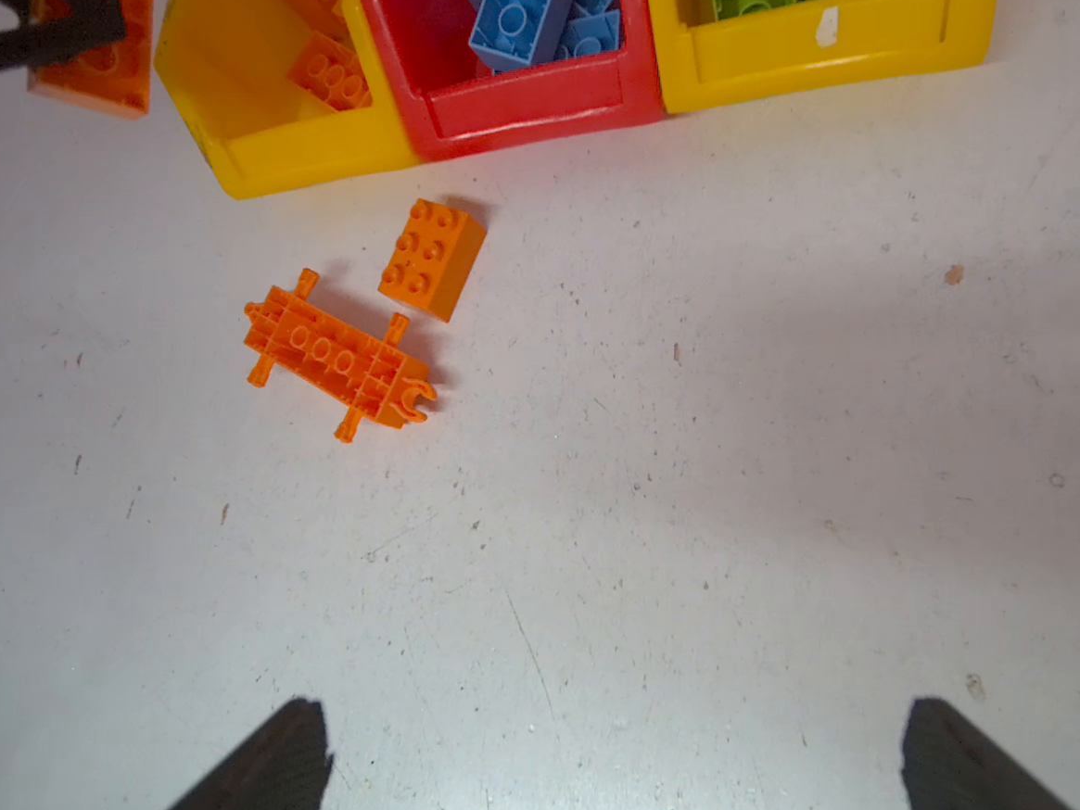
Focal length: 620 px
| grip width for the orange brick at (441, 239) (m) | 0.037 |
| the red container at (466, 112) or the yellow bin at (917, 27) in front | yellow bin |
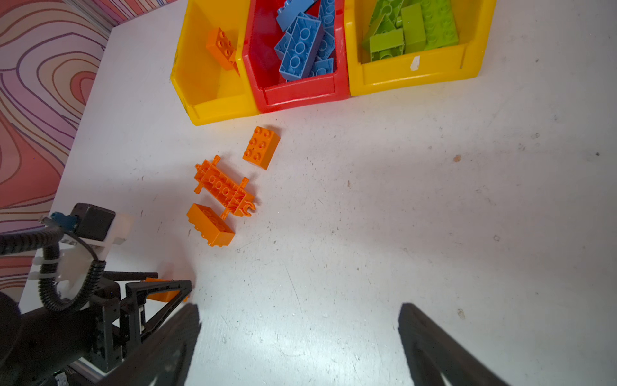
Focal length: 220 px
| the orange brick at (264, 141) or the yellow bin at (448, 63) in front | yellow bin |
